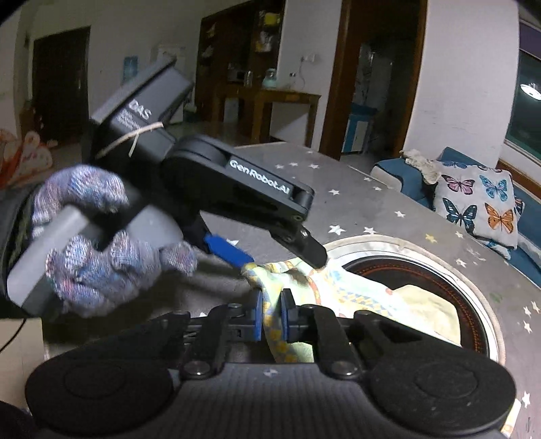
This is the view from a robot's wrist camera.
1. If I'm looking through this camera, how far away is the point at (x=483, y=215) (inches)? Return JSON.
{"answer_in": 40.6}
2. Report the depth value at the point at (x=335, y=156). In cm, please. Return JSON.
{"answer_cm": 263.7}
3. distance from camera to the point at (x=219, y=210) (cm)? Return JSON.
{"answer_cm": 15.0}
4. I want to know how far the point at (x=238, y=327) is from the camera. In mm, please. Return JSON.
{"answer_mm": 92}
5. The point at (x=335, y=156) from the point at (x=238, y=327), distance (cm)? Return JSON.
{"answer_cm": 279.1}
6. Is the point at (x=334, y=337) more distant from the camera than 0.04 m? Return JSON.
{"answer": true}
